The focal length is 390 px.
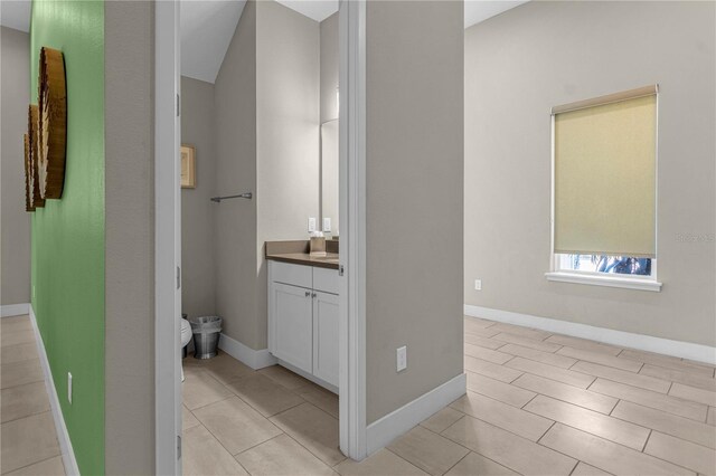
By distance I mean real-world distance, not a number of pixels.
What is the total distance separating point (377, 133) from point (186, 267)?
225 cm

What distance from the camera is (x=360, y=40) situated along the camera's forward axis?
66.8 inches

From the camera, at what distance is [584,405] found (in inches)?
86.4

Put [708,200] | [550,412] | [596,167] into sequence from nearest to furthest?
[550,412]
[708,200]
[596,167]

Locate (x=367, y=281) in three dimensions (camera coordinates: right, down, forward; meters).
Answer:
(0.04, 0.19, 1.76)

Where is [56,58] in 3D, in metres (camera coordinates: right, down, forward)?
(-1.25, -0.74, 1.62)

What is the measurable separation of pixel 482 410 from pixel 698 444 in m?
0.94

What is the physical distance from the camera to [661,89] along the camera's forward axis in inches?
118

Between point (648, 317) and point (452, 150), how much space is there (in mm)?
2244

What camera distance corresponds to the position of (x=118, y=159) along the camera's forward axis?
1083 millimetres

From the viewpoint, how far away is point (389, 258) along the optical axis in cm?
187

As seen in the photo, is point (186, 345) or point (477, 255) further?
point (477, 255)

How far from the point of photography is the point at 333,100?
10.3 ft

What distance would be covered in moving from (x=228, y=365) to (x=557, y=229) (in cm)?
307

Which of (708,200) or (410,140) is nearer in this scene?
(410,140)

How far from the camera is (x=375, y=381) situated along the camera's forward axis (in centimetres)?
180

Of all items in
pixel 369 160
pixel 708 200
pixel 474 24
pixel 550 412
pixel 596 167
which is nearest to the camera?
pixel 369 160

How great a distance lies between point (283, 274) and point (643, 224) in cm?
283

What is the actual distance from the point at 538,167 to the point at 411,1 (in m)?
2.33

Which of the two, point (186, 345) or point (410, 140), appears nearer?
point (410, 140)

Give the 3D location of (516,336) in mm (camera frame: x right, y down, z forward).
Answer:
(1417, 886, 3510)

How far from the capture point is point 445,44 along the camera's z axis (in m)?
2.20

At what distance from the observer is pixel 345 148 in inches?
67.5
